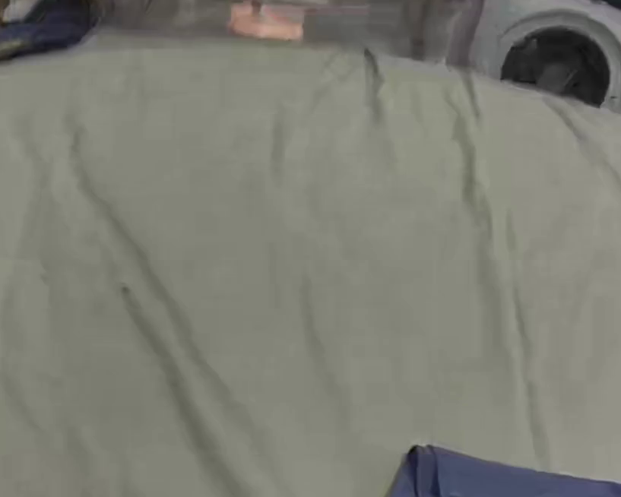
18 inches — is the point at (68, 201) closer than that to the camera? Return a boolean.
True
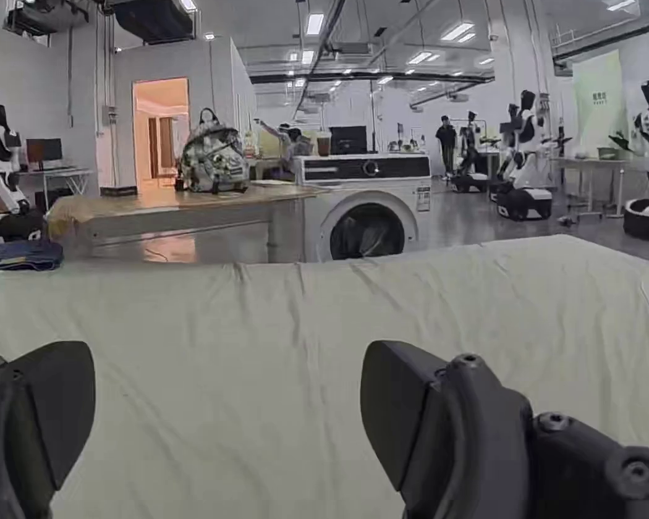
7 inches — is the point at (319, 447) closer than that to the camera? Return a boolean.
False
